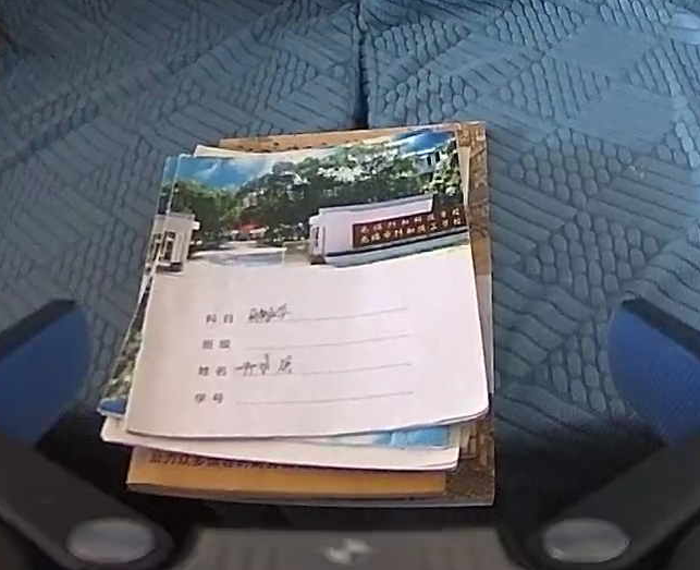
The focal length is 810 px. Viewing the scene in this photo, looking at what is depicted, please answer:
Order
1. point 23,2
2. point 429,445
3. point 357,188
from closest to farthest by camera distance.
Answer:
point 429,445
point 357,188
point 23,2

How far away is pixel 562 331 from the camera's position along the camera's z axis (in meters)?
0.409

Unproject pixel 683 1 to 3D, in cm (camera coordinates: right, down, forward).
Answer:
(25.6, -20.7, 55.6)

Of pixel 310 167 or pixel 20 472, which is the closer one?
pixel 20 472

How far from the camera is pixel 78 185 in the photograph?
1.832 feet

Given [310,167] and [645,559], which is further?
[310,167]

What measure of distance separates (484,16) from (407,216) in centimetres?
24.1

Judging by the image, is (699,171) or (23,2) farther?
(23,2)

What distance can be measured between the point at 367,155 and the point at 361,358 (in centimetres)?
13.6

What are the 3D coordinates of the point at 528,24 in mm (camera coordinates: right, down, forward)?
(135, -192, 576)

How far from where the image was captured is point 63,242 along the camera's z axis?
526mm

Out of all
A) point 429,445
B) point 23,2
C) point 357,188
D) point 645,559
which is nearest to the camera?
point 645,559

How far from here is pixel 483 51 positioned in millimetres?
567

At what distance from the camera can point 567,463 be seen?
0.372m

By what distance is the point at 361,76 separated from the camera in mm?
586

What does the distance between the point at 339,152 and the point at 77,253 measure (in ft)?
0.621

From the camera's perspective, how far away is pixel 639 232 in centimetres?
44.1

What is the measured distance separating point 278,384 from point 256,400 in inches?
0.50

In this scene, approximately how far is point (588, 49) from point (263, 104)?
239 mm

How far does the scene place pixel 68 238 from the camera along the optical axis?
527 mm

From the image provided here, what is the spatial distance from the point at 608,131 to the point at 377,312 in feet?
0.699

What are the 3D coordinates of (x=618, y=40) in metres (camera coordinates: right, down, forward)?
(0.196, -0.171, 0.547)

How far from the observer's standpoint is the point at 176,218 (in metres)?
0.452
